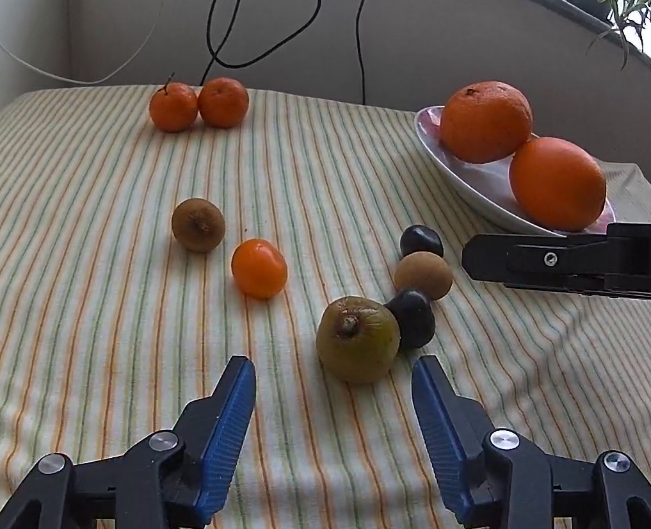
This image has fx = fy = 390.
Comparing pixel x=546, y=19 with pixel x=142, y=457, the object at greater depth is pixel x=546, y=19.
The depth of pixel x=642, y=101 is 521 millimeters.
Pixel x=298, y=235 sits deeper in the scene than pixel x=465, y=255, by 57 millimeters.
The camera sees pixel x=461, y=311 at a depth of 188 millimeters.
